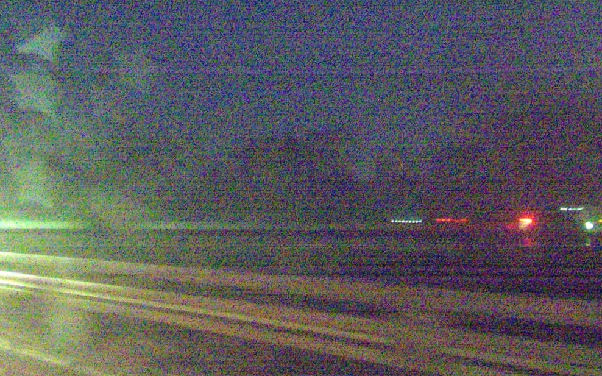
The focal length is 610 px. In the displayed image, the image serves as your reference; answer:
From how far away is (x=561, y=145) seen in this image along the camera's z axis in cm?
710

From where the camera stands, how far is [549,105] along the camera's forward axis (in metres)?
7.76

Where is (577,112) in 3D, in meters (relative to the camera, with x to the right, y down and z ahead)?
(3.68, -0.97, 7.99)

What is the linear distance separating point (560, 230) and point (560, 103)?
62.6 inches

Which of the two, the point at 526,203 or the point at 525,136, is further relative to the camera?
the point at 526,203

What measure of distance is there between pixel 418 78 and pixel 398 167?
5.67 feet

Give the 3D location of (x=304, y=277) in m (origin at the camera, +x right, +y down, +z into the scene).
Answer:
(0.10, 2.08, 14.43)

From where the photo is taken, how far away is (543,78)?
6.82 m

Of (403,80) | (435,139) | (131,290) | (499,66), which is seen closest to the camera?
(499,66)

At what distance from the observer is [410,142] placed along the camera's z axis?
9.59 metres

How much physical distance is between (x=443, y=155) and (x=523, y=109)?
1827mm

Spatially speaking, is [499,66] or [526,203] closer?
[499,66]

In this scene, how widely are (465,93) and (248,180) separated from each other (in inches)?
2821

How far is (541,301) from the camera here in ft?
25.4

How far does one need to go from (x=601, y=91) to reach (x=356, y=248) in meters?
19.1

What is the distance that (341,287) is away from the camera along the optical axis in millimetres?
12780

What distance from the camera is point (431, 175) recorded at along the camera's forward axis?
8.95 metres

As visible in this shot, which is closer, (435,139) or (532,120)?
(532,120)

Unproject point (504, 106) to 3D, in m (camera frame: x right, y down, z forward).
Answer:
(2.54, -0.98, 7.53)

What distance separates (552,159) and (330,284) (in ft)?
19.4

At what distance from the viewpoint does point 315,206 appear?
78442 millimetres

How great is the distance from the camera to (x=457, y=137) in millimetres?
9287

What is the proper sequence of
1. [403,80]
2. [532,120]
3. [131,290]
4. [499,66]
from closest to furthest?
[499,66]
[532,120]
[403,80]
[131,290]
